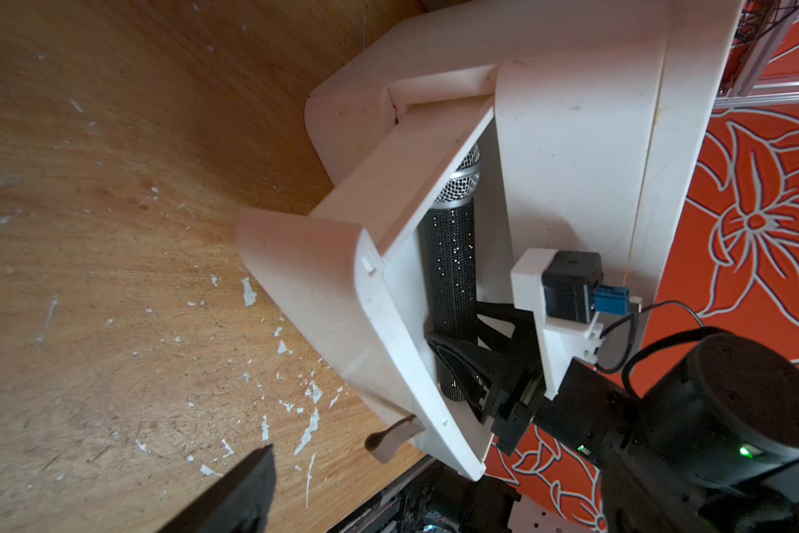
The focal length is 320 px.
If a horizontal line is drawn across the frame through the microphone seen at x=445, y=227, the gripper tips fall below it.
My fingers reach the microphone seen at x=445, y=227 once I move 10 millimeters to the right, 13 millimeters up and 165 millimeters forward.
